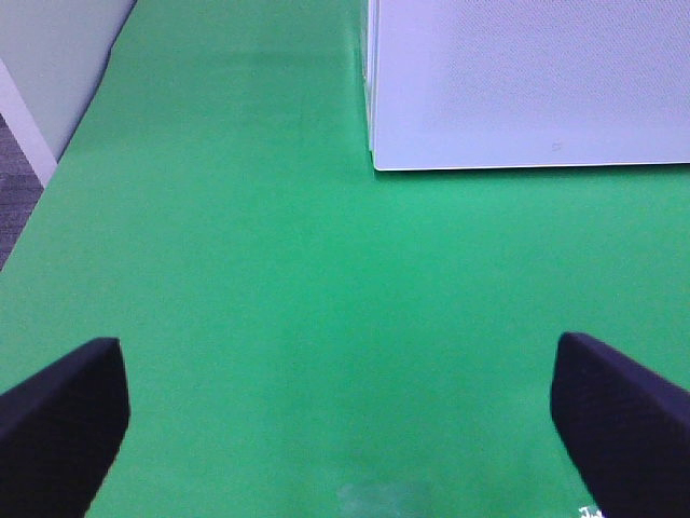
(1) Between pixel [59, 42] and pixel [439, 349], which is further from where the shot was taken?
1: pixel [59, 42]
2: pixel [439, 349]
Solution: 1
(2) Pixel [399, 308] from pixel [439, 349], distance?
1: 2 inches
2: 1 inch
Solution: 1
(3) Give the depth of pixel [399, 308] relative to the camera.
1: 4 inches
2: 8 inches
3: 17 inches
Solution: 3
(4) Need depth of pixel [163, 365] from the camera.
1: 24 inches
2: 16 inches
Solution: 2
